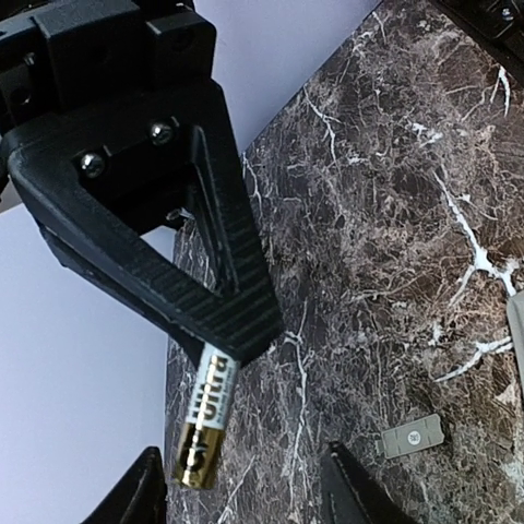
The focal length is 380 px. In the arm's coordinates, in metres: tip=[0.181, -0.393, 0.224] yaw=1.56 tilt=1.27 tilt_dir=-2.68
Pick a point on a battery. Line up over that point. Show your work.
Battery: pixel (203, 418)
Where the gripper would land: (502, 438)
Error right in the image ≈ 0.011 m (measured in the arm's xy plane; from this camera angle, the point appears left of the landing spot)
Error up in the image ≈ 0.009 m
Image right, in the arm's axes = (cos(yaw), sin(yaw)) = (cos(1.56), sin(1.56)) = (0.011, 1.000)
Image up, in the arm's axes = (-sin(yaw), cos(yaw)) = (-1.000, 0.011)
Move = error right × image right + error up × image up = 0.011 × (0.011, 1.000) + 0.009 × (-1.000, 0.011) = (-0.009, 0.011) m
Target = tip + move = (0.181, -0.393) + (-0.009, 0.011) = (0.172, -0.382) m
Length of the move = √((-0.009)² + 0.011²) = 0.014 m
Lined up before moving (within 0.02 m)? 0.014 < 0.02, so yes
